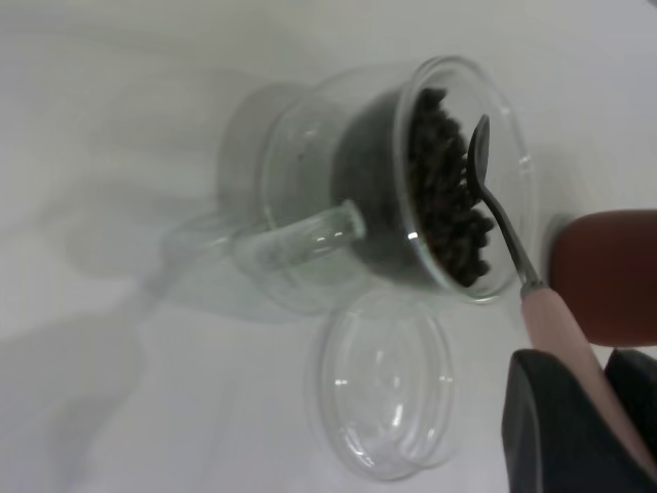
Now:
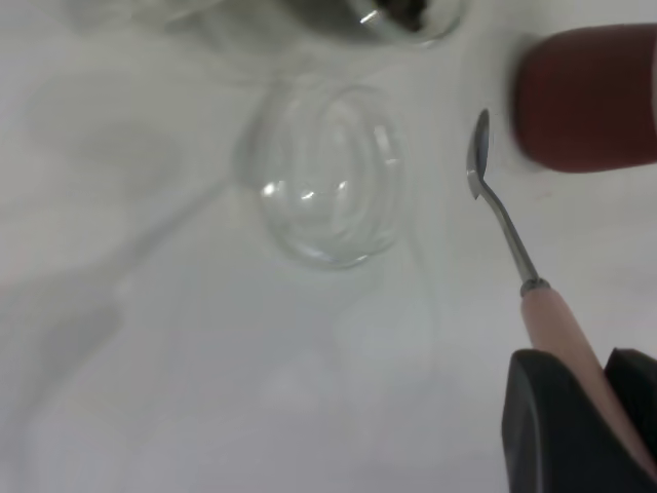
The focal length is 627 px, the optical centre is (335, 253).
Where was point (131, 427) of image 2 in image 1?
out of view
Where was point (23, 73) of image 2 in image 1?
[120, 340]
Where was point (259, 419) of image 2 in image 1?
out of view
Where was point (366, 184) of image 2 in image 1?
[416, 384]
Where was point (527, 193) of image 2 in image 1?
hidden
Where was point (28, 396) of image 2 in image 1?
out of view
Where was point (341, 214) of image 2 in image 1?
[393, 418]
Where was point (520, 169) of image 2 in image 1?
hidden
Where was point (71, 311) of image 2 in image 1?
out of view
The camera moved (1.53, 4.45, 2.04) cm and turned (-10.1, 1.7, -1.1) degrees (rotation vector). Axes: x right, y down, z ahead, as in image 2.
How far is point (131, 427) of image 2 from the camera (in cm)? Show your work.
In image 1: out of view, so can't triangulate
Estimated depth ≈ 22.1 cm
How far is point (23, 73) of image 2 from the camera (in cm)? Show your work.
In image 1: (120, 340)
Lens distortion: small
Without the rotation = (120, 340) rotated by (10.1, -1.7, 1.1) degrees = (100, 225)
Shift in y = 225 - 73 = 152 px
Pixels from centre = 225 - 253 = -28 px
Depth = (focal length · move down - pixels from centre · move ahead) / shift = (627 · 4.45 - (-28) · 2.04) / 152 = (2790.15 - (-57.12)) / 152 = 2847.27 / 152 = 18.7 cm
